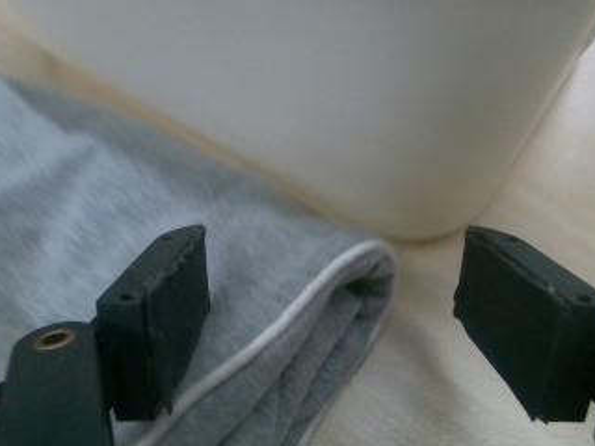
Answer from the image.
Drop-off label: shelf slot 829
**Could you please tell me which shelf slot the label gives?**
Shelf slot 829

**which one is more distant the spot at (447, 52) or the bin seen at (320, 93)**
the bin seen at (320, 93)

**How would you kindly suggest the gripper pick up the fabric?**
Please close the jaws gently on the raised fold near its edge and lift it slowly.

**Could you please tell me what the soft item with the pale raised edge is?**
It looks like a piece of folded grey fabric, possibly a cloth or a garment.

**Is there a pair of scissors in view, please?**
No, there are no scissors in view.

